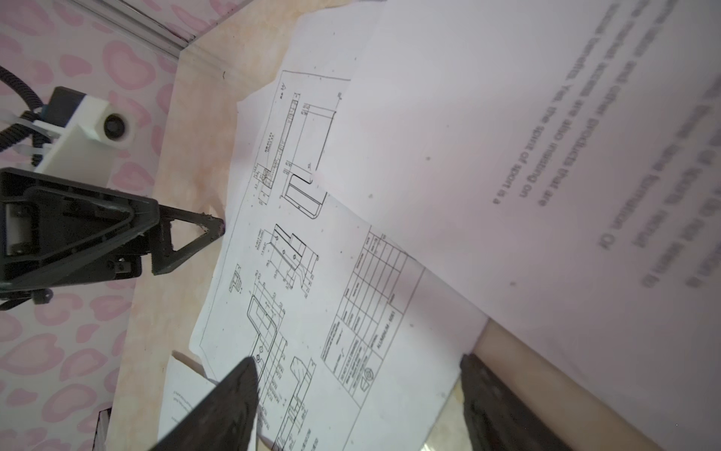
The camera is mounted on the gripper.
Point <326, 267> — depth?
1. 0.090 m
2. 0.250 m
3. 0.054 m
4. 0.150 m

4

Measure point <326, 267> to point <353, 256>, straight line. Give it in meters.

0.022 m.

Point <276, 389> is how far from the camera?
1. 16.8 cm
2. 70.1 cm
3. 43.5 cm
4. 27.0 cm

1

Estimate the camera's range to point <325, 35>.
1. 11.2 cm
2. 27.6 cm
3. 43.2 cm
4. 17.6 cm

4

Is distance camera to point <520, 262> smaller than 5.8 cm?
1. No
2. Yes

1

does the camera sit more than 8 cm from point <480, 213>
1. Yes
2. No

1

